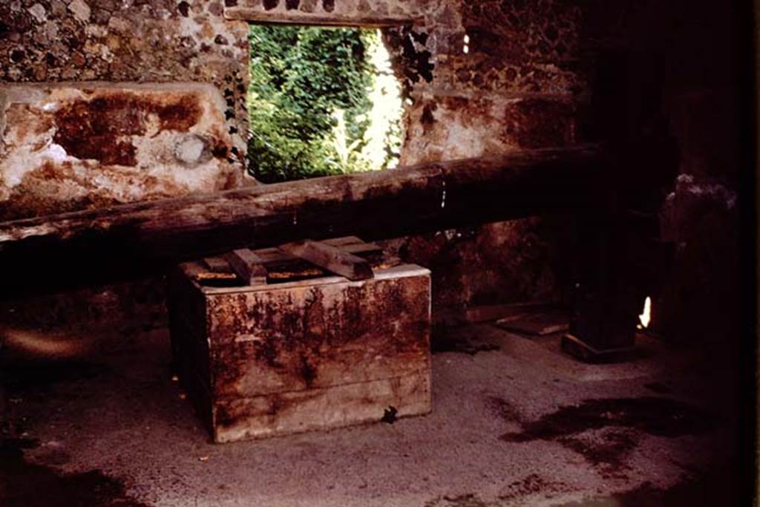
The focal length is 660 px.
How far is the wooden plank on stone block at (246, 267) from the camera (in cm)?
299.4
